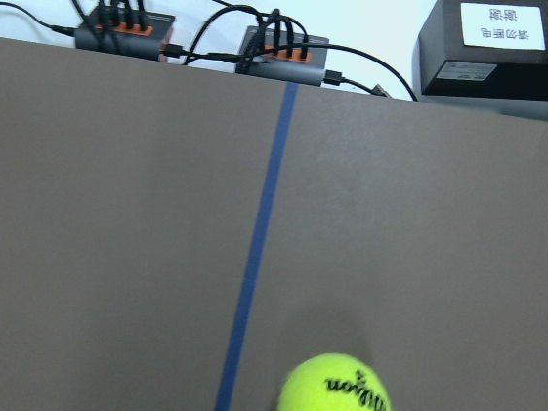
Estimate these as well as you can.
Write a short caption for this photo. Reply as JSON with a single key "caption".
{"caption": "A yellow-green ball on a grey-brown surface with a blue stripe, with cables and black devices behind"}
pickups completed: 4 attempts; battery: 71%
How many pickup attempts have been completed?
4 attempts
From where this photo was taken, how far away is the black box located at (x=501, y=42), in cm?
44.0 cm
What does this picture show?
A bright yellow-green ball sits at the bottom of a grey-brown surface marked with a blue line, with black devices, cables and a dark box along the far edge.
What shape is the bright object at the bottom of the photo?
It is round, like a ball.
